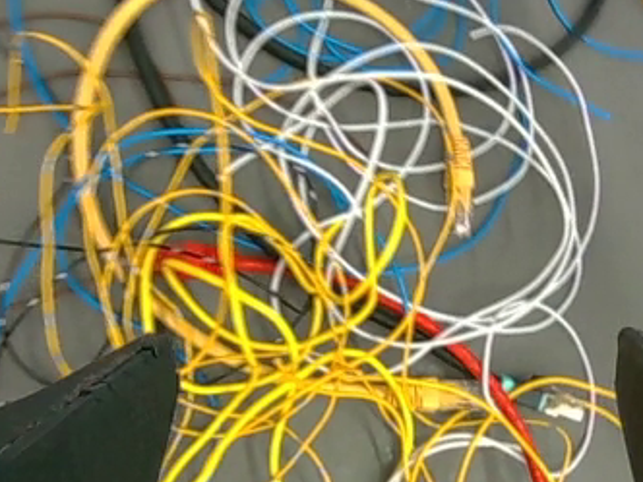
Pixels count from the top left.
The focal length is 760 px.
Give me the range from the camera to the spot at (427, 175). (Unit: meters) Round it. Maybe 0.34 m.
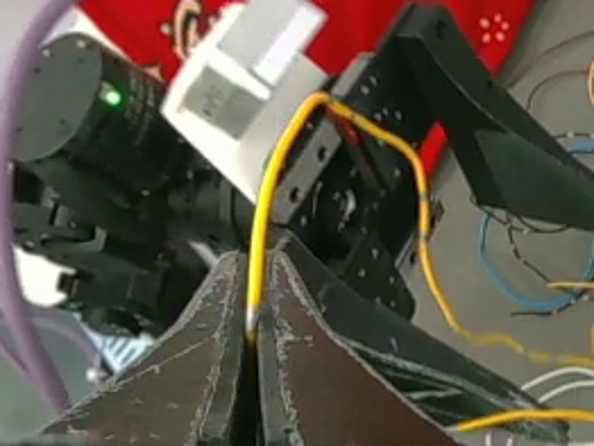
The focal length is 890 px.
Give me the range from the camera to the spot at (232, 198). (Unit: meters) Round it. Maybe 0.36 m.
